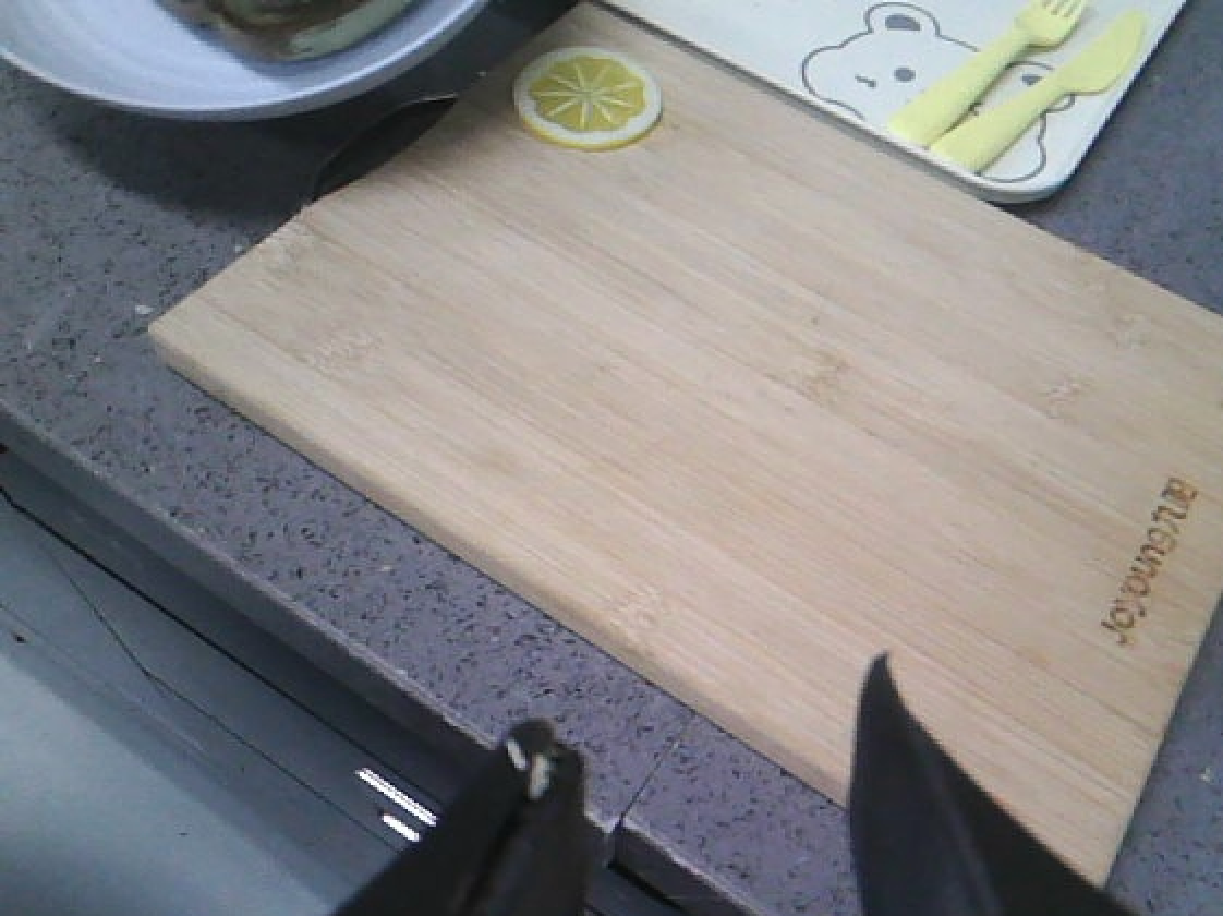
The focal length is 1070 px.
Prompt: Not the length, the width: how wide is the wooden cutting board located at (772, 408)?
Response: 326 mm

Prompt: Is the wooden cutting board located at (772, 408) farther from the camera than the lemon slice located at (578, 97), or is it the other way around?
Response: the lemon slice

